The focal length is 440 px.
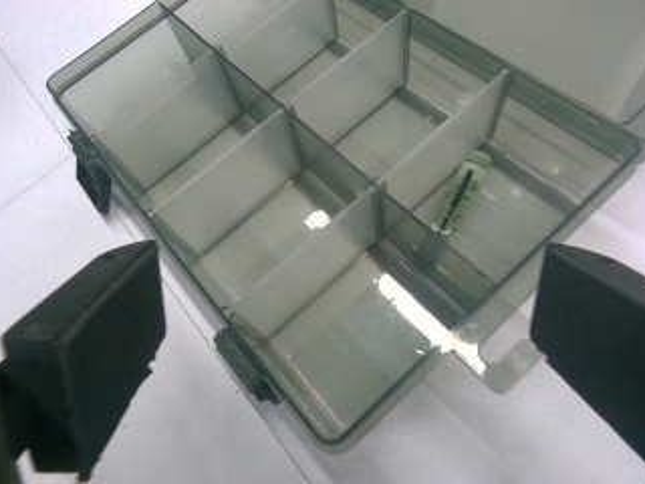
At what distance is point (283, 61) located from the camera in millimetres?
213

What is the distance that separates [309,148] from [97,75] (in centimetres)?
10.8

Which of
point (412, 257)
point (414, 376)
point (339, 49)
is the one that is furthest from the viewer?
point (339, 49)

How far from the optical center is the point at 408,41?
0.606 feet

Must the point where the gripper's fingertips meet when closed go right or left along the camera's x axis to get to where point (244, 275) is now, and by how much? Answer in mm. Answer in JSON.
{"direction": "left", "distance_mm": 37}

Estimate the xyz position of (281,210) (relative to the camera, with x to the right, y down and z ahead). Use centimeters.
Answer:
(-1.8, -1.4, 19.1)

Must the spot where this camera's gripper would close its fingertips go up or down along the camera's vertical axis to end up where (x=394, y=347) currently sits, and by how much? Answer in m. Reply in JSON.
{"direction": "down", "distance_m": 0.032}

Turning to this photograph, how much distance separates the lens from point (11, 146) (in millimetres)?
235

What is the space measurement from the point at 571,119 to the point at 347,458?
0.137m

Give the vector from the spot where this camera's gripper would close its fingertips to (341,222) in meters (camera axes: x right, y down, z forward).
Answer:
(0.001, -0.013, 0.030)

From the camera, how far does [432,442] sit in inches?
5.84

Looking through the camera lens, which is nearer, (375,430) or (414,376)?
(414,376)

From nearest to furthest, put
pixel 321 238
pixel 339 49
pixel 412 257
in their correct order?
pixel 321 238, pixel 412 257, pixel 339 49

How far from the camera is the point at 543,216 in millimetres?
173

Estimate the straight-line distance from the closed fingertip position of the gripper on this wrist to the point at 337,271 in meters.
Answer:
0.058

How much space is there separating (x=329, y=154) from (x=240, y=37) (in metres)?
0.077

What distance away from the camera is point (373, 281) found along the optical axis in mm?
172

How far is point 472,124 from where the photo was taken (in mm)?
163

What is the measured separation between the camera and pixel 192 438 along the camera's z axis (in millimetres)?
160

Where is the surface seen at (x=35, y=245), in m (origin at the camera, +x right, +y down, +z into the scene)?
(-0.139, 0.002, 0.206)

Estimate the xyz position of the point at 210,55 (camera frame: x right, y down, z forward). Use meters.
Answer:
(-0.047, -0.078, 0.182)

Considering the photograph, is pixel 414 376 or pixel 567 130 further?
pixel 567 130

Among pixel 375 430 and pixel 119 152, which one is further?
pixel 119 152

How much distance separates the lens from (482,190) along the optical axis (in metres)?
0.180

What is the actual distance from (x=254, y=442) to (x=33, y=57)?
263 mm

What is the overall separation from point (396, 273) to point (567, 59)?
129 millimetres
